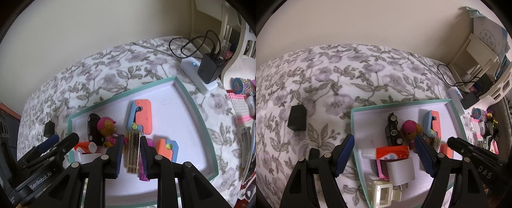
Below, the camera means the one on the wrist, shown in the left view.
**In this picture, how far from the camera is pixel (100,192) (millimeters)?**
Roughly 41mm.

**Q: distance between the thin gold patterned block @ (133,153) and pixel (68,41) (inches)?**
Roughly 20.5in.

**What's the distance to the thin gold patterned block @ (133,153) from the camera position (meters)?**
Roughly 0.158m.

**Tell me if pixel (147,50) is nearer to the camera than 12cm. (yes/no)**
No.

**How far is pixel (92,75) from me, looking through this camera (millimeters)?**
Roughly 310mm.

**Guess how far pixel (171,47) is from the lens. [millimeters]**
Roughly 281mm.

